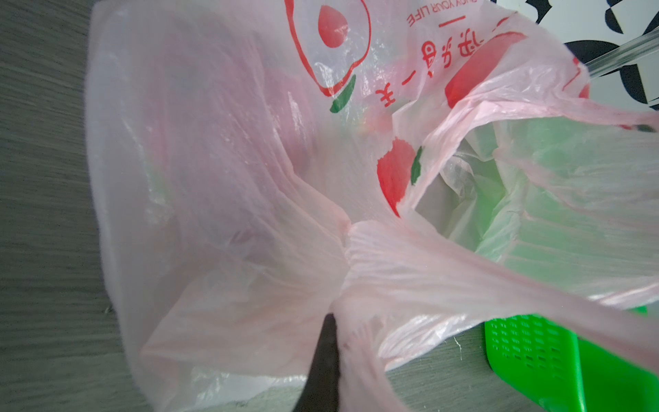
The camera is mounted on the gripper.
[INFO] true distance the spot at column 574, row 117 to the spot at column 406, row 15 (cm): 11.4
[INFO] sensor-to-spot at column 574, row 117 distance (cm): 13.3
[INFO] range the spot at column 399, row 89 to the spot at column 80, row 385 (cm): 24.4
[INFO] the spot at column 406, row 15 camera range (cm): 14.6
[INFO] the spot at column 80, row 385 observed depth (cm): 12.2
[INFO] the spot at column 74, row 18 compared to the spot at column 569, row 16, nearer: spot at column 74, row 18
